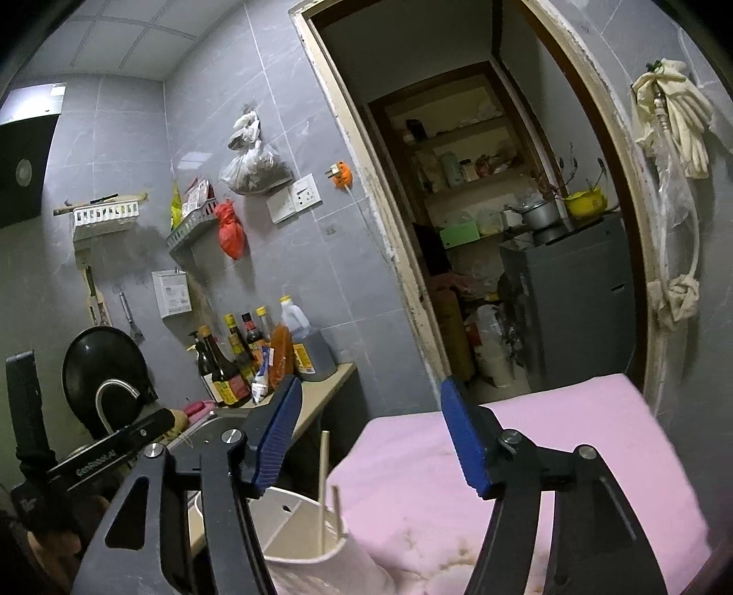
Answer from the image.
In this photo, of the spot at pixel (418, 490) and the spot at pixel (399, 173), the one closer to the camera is the spot at pixel (418, 490).
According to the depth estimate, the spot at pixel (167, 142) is 0.8m from the camera.
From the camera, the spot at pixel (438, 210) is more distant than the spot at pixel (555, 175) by 0.5m.
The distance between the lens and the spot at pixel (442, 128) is 1.6m.
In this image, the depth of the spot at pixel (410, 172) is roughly 1.7m.
